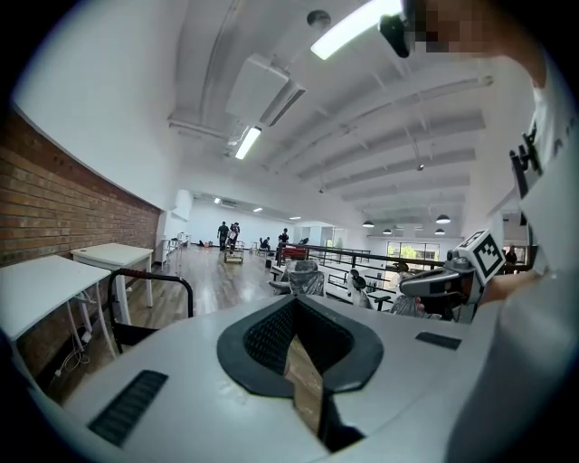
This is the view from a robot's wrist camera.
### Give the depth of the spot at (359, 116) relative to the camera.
about 1.88 m

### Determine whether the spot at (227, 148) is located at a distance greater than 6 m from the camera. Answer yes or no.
no

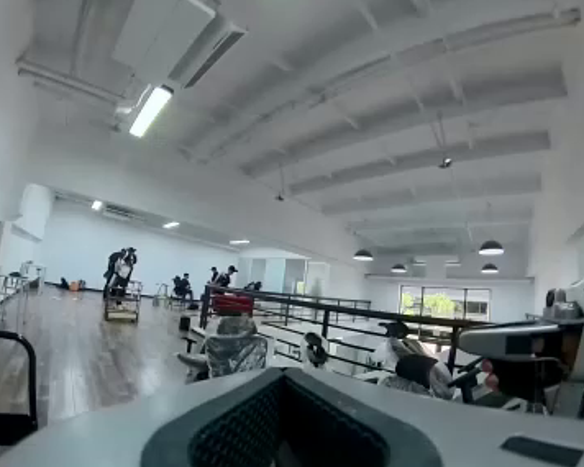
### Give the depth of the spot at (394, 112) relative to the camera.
about 3.15 m

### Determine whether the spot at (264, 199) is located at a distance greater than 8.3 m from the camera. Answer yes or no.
no

